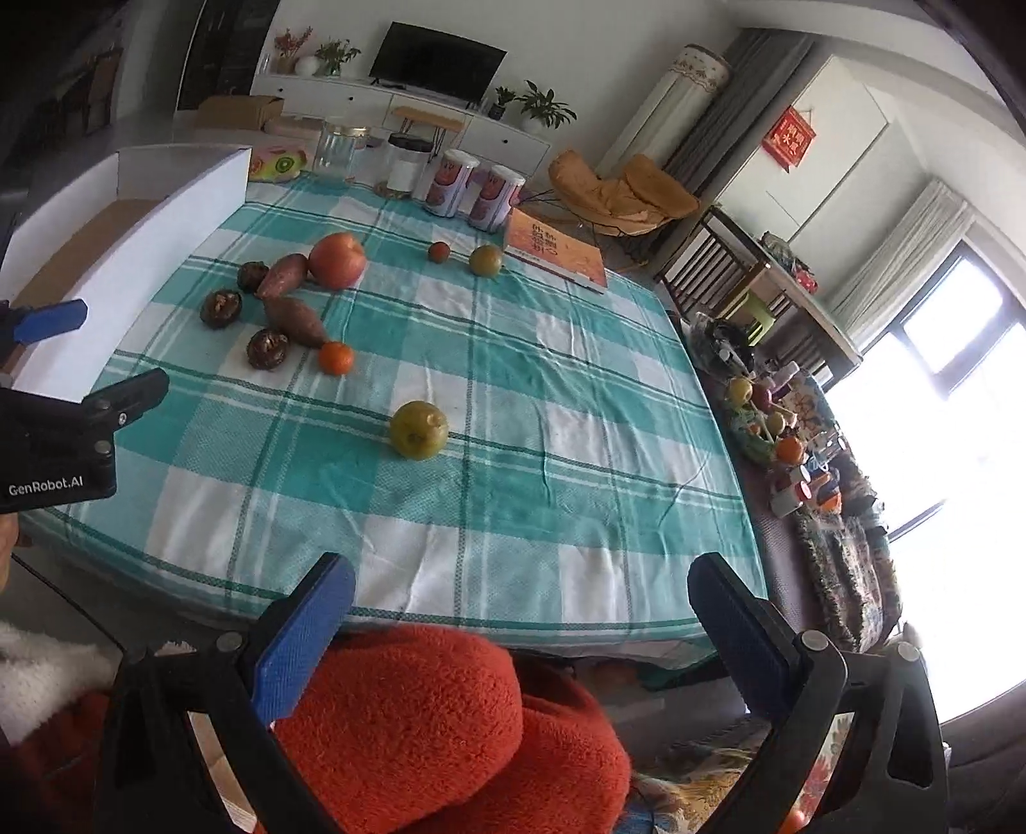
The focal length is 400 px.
Q1. With an aperture of 1 inch, is the gripper too narrow for the yellow-green fruit at x=418, y=430? Answer in JSON.
A1. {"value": true}

Q2. Relative to the red apple at x=336, y=258, is the orange book at x=532, y=241 on the left or the right in the image? Answer in JSON.
A2. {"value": "right"}

Q3. depth check: moving the orange book at x=532, y=241 to the red apple at x=336, y=258, does it go closer to the camera or farther from it? Answer in JSON.
A3. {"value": "closer"}

Q4. Would a robot that picked up the yellow-green fruit at x=418, y=430 and carried it to the orange book at x=532, y=241 need to move it farther from the camera or closer to the camera? Answer in JSON.
A4. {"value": "farther"}

Q5. In this photo, would you say the red apple at x=336, y=258 is down or up from the yellow-green fruit at x=418, y=430? Answer in JSON.
A5. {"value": "up"}

